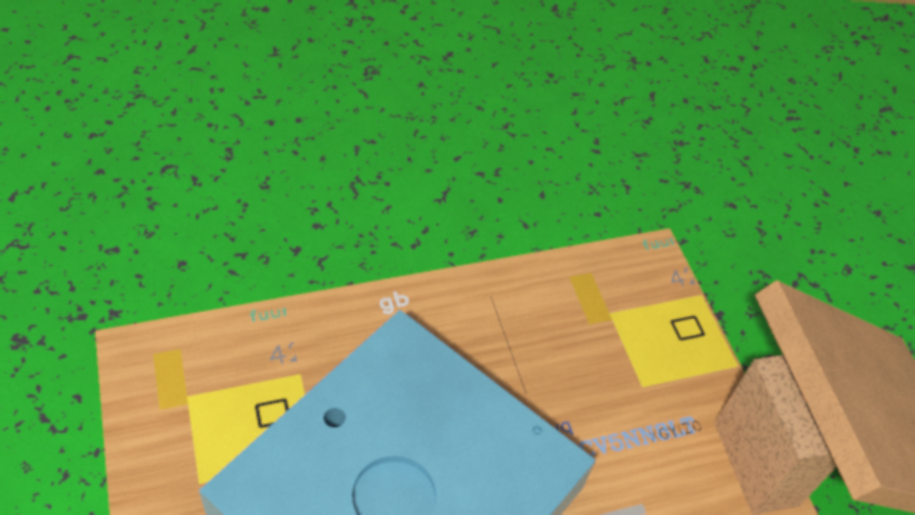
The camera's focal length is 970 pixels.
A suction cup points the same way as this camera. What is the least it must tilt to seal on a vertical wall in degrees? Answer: 53°
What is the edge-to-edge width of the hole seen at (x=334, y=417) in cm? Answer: 1.4 cm
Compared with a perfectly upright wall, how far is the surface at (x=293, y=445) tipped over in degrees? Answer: 90°
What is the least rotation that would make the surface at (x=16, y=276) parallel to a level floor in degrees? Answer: 0°
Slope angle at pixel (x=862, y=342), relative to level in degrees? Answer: 36°
